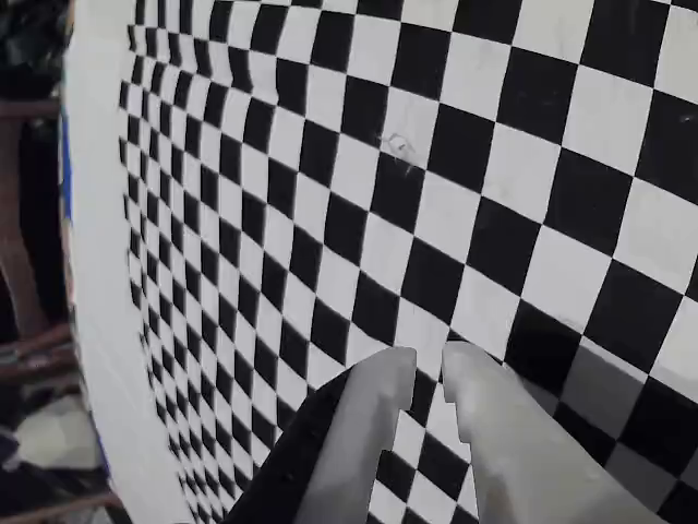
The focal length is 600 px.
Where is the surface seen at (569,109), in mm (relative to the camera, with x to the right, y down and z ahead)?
(41, -34, 130)

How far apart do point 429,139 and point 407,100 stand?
1.4cm

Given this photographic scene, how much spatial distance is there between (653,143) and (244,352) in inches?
8.35

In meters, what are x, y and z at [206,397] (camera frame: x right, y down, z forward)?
(-0.107, 0.081, 0.324)

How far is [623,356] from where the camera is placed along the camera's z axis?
13.1 cm

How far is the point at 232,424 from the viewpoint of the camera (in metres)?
0.301

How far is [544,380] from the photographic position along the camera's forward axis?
0.493 feet

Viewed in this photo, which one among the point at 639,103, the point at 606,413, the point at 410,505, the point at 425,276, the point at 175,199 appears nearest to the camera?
the point at 639,103

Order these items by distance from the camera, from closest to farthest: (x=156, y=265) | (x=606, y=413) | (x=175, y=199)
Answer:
(x=606, y=413), (x=175, y=199), (x=156, y=265)

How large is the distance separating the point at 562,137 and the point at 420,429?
108 mm

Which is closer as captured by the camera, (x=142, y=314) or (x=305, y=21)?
(x=305, y=21)

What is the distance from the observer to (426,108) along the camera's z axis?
16.3cm

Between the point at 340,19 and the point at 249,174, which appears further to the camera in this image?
the point at 249,174

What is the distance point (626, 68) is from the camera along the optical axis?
117 mm

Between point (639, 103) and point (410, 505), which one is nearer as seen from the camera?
point (639, 103)

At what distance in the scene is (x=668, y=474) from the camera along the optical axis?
12.5 centimetres

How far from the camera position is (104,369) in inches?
21.19

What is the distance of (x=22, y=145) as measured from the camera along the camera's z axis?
0.727 meters

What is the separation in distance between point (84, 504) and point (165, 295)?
40.62 inches

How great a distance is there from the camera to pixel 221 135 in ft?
0.830

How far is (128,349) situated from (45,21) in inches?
28.85

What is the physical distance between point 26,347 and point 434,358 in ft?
2.445

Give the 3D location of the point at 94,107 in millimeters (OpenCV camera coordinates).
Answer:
(-242, -122, 415)
